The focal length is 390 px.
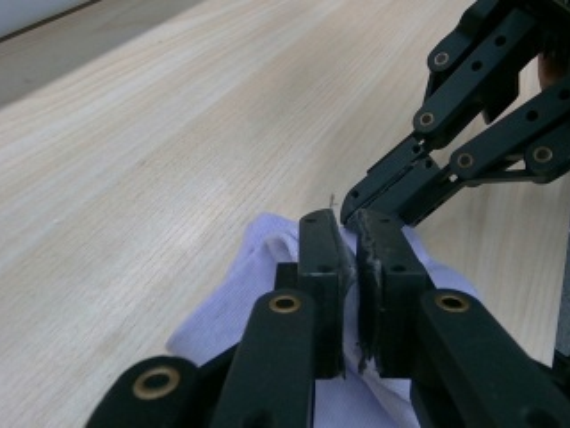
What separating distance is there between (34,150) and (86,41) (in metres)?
0.07

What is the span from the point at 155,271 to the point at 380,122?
0.14 m

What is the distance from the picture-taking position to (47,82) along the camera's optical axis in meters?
0.17

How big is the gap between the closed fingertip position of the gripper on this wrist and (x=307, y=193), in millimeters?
64

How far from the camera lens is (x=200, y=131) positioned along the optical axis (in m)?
0.18

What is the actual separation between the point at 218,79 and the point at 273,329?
0.16m

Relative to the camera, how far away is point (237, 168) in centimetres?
17.2

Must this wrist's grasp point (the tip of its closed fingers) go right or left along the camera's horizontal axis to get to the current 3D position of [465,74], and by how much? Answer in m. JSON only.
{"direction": "right", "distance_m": 0.043}

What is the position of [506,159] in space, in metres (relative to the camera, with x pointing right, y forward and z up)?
(0.072, 0.121, 0.018)

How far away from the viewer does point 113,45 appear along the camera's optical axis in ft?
0.63

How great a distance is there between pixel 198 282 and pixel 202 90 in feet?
0.33

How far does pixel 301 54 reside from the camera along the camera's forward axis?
8.93 inches

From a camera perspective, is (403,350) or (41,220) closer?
(403,350)

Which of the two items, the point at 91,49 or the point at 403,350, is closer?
the point at 403,350

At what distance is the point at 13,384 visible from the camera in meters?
0.11

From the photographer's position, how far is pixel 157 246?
145 millimetres

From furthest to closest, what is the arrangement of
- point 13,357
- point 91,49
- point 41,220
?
point 91,49 → point 41,220 → point 13,357

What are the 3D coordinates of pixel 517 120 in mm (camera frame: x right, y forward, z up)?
(74, 117, 30)

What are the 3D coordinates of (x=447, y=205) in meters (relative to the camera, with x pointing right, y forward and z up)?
(0.083, 0.191, 0.004)

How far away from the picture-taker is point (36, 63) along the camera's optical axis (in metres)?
0.17

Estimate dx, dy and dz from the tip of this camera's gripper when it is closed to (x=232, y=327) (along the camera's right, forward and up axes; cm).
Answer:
(-3.4, 0.5, -2.6)

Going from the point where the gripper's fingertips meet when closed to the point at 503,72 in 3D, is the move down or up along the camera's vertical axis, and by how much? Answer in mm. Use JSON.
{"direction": "up", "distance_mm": 56}

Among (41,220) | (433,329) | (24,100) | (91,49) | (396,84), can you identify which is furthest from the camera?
(396,84)

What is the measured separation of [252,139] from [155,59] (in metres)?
0.07

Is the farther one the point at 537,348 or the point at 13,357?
the point at 537,348

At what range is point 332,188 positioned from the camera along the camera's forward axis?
0.587ft

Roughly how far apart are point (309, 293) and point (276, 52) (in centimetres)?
18.1
